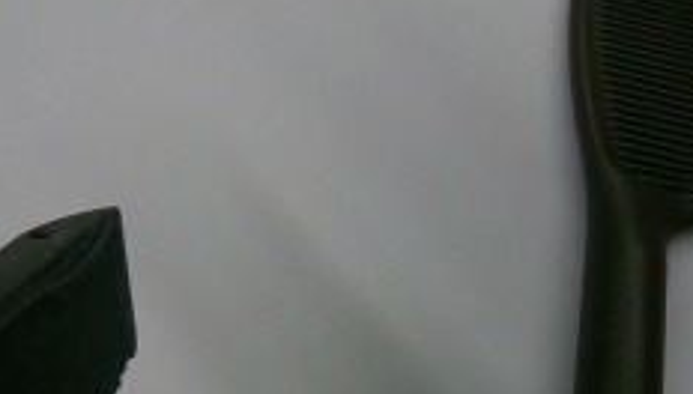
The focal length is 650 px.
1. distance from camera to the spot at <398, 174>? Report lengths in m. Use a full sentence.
The spot at <398, 174> lies at roughly 0.167 meters from the camera.
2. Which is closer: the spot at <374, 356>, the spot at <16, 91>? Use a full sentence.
Comparing the spot at <374, 356> and the spot at <16, 91>, the smaller distance from the camera belongs to the spot at <374, 356>.
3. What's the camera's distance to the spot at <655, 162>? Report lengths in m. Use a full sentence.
In camera coordinates, the spot at <655, 162> has a depth of 0.158 meters.
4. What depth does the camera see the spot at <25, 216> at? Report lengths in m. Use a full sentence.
The camera is separated from the spot at <25, 216> by 0.166 meters.
